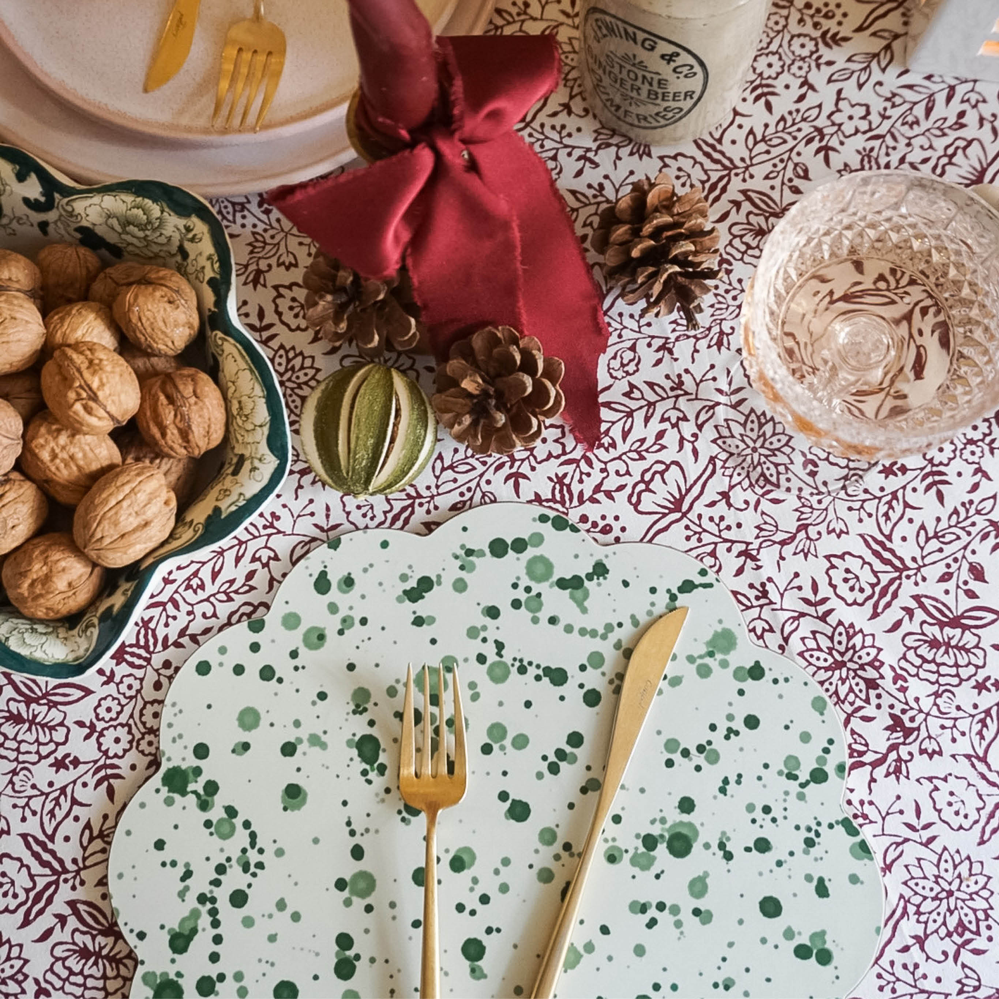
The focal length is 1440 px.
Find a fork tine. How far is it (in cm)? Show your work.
Location: (406, 731)
Edges: (406, 776), (410, 664)
Apparent size = sqrt((410 - 406)^2 + (776 - 664)^2) = 112 px
Physical size: about 4.1 cm
Distance = focal length * physical size / apparent size = 1440 * 4.1 / 112 = 52.7 cm
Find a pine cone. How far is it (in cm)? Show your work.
Location: (659, 248)
Edges: (633, 186), (693, 328)
Apparent size = sqrt((693 - 633)^2 + (328 - 186)^2) = 154 px
Physical size: about 5.7 cm
Distance = focal length * physical size / apparent size = 1440 * 5.7 / 154 = 53.3 cm
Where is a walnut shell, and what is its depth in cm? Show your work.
Location: (125, 515)
Edges: (86, 555), (163, 477)
Apparent size = sqrt((163 - 86)^2 + (555 - 477)^2) = 110 px
Physical size: about 3.8 cm
Distance = focal length * physical size / apparent size = 1440 * 3.8 / 110 = 49.7 cm
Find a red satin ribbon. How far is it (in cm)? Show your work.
Location: (473, 218)
Edges: (438, 41), (590, 446)
Apparent size = sqrt((590 - 438)^2 + (446 - 41)^2) = 433 px
Physical size: about 14.7 cm
Distance = focal length * physical size / apparent size = 1440 * 14.7 / 433 = 48.9 cm
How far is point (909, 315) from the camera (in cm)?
55.2
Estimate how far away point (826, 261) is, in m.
0.55
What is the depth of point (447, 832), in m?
0.53
